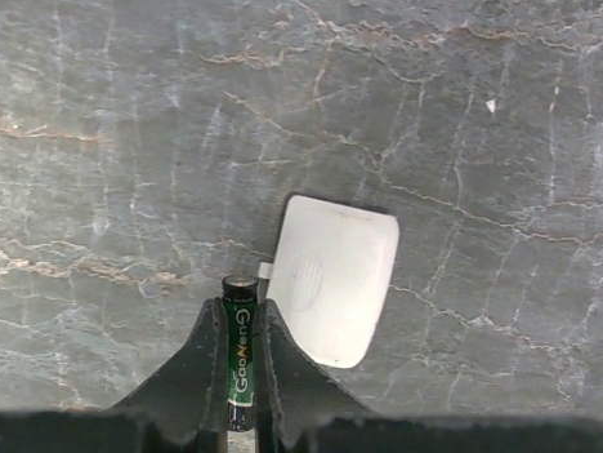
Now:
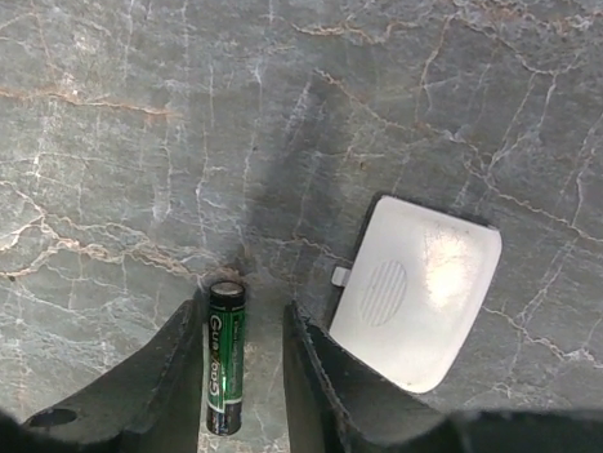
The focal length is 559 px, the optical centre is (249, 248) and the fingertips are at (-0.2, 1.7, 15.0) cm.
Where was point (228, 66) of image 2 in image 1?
[149, 95]
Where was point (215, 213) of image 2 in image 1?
[149, 224]
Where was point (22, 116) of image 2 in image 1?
out of view
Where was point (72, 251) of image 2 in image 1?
[22, 269]
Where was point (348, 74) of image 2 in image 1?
[252, 94]
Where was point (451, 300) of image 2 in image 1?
[363, 282]
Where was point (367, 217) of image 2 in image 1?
[282, 215]
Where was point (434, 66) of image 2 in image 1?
[323, 82]
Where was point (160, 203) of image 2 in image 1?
[99, 219]
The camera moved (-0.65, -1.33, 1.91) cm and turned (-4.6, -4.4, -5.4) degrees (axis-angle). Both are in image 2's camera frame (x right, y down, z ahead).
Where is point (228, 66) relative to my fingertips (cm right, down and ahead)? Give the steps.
In image 1: (149, 95)
Lens distortion: small
With the camera's turn undone = (149, 95) rotated by (4.6, 4.4, 5.4) degrees = (208, 40)
Parallax in y = 40 - 66 = -26 px
Pixels from centre = 40 - 248 = -208 px
Depth = (focal length * move down - pixels from centre * move ahead) / parallax = (559 * (-1.33) - (-208) * 1.91) / (-26) = (-743.47 - (-397.28)) / (-26) = -346.19 / (-26) = 13.3 cm
Right of the camera = (x - centre x) * depth / focal length = (228 - 249) * 13.3 / 559 = -0.5 cm
Down from the camera = (y - centre y) * depth / focal length = (66 - 248) * 13.3 / 559 = -4.3 cm
Offset = (right, down, depth) - fingertips = (-0.5, -4.3, 13.3) - (-0.2, 1.7, 15.0) = (-0.3, -6.0, -1.7) cm
If I closed now, would that point be between the fingertips? no
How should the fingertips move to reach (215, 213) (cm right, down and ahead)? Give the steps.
In image 1: (149, 224)
Lens distortion: small
With the camera's turn undone = (149, 224) rotated by (4.6, 4.4, 5.4) degrees = (197, 172)
Parallax in y = 172 - 213 = -41 px
Pixels from centre = 172 - 248 = -76 px
Depth = (focal length * move down - pixels from centre * move ahead) / parallax = (559 * (-1.33) - (-76) * 1.91) / (-41) = (-743.47 - (-145.16)) / (-41) = -598.31 / (-41) = 14.6 cm
Right of the camera = (x - centre x) * depth / focal length = (215 - 249) * 14.6 / 559 = -0.9 cm
Down from the camera = (y - centre y) * depth / focal length = (213 - 248) * 14.6 / 559 = -0.9 cm
Offset = (right, down, depth) - fingertips = (-0.9, -0.9, 14.6) - (-0.2, 1.7, 15.0) = (-0.7, -2.6, -0.4) cm
If I closed now, would that point be between the fingertips? no
